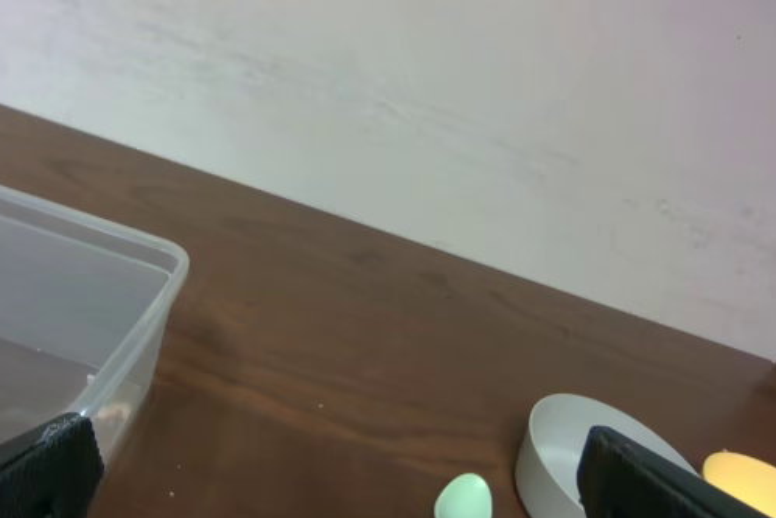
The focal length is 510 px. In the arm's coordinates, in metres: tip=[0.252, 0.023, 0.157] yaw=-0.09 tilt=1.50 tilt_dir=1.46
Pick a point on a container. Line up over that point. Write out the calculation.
Container: at (5, 294)
Where the gripper would land: below the picture
Error right in the picture ≈ -0.168 m
Error up in the picture ≈ 0.185 m
Picture right, in the arm's axes = (cos(yaw), sin(yaw)) = (cos(-0.09), sin(-0.09)) = (0.996, -0.090)
Picture up, in the arm's axes = (-sin(yaw), cos(yaw)) = (0.090, 0.996)
Move = error right * picture right + error up * picture up = -0.168 * (0.996, -0.090) + 0.185 * (0.090, 0.996) = (-0.151, 0.199) m
Target = tip + move = (0.252, 0.023) + (-0.151, 0.199) = (0.101, 0.222) m
Distance to move = sqrt((-0.151)^2 + 0.199^2) = 0.250 m
Lined up to begin with (within 0.02 m)? 0.250 >= 0.02, so no
